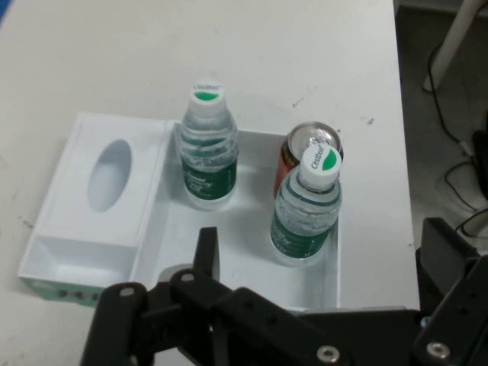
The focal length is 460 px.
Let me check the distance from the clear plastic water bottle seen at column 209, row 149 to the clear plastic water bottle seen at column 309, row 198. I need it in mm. roughly 110 mm
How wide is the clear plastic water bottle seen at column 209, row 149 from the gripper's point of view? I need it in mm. That'd be about 57 mm.
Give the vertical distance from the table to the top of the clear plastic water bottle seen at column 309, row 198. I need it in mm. Its top is 189 mm up.
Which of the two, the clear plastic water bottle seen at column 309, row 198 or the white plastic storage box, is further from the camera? The white plastic storage box is the more distant one.
